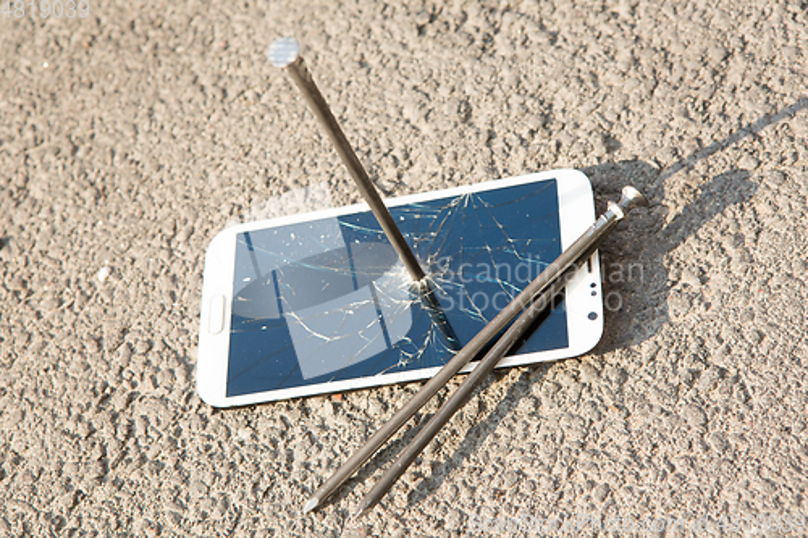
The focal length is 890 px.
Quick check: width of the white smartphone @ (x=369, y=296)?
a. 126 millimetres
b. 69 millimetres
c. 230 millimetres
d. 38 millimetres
b.
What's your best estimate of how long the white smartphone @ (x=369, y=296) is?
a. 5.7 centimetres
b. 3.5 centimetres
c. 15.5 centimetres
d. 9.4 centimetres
c.
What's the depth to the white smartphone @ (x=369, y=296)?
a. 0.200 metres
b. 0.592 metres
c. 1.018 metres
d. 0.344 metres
d.
